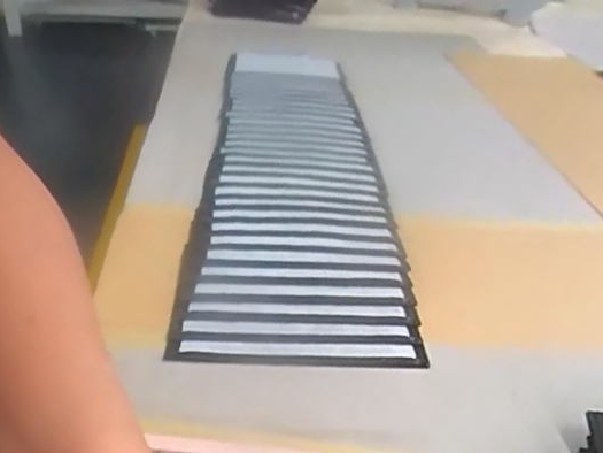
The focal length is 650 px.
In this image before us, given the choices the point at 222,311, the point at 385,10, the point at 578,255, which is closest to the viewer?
the point at 222,311

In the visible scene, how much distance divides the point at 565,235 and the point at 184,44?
60.7cm

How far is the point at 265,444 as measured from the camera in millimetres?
360

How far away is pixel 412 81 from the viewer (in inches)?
44.04

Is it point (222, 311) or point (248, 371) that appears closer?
point (248, 371)

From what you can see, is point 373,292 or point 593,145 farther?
point 593,145

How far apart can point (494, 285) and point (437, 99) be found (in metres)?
0.393

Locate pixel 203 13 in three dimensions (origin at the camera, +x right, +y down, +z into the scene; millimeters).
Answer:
(-171, -372, 1129)

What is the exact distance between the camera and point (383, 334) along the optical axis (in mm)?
453

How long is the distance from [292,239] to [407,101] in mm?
700

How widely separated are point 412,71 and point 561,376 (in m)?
0.772

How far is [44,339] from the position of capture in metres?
0.267

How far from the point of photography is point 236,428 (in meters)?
0.368

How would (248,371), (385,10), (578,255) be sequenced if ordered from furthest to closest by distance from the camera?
1. (385,10)
2. (578,255)
3. (248,371)

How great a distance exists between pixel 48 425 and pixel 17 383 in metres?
0.025

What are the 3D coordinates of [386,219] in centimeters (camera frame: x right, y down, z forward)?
(7.7, -0.7, 58.9)

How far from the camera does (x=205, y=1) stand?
1.147m

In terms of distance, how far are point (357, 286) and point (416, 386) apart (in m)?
0.101

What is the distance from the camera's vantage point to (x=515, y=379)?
1.367ft

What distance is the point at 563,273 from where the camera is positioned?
2.243 feet

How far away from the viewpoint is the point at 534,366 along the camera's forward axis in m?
0.432

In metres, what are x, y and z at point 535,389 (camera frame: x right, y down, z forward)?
(0.147, 0.102, 0.408)

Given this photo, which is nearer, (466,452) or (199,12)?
(466,452)
